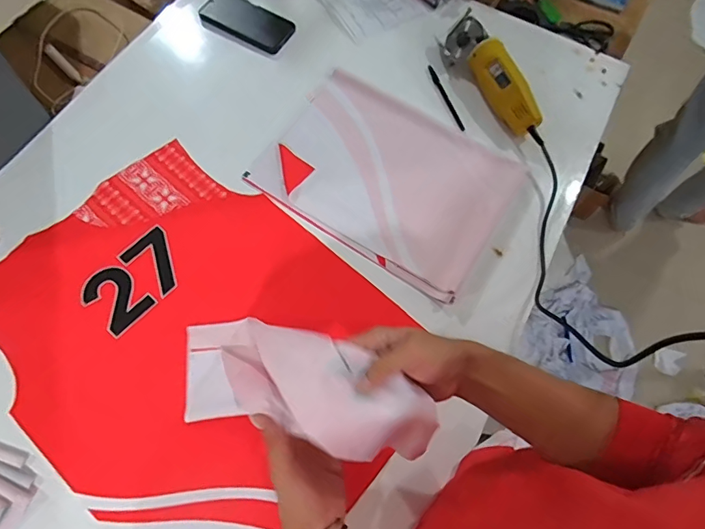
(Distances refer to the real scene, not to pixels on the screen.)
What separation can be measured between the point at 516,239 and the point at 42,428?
2.221 feet

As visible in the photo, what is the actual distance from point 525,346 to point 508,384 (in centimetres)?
109.9

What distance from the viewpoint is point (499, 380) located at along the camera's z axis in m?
0.44

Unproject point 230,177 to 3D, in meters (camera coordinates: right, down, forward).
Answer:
(-0.191, -0.136, 0.710)

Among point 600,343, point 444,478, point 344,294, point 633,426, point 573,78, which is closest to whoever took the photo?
point 633,426

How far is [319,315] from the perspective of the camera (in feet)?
2.14

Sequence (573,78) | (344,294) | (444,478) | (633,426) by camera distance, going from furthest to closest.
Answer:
(573,78) > (344,294) > (444,478) > (633,426)

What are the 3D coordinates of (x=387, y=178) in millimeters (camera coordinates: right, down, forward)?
(53, -129, 692)

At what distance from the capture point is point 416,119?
75.1 cm

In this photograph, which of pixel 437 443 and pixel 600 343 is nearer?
pixel 437 443

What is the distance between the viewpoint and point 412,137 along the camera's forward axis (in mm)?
723

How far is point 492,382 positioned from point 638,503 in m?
0.17

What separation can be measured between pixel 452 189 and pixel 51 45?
2.736 ft

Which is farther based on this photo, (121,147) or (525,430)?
(121,147)

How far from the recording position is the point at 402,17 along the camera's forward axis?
2.836 ft

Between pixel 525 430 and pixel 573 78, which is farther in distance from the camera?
pixel 573 78

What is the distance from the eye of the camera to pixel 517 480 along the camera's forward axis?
1.406 ft

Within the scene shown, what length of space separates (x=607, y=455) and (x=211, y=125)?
0.69 m

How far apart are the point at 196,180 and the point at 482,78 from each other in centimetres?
50.3

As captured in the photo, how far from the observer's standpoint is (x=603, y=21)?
1040 mm

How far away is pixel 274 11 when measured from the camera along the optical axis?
864mm

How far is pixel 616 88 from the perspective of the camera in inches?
32.06

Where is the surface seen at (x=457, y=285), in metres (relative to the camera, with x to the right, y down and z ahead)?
(0.149, 0.030, 0.651)
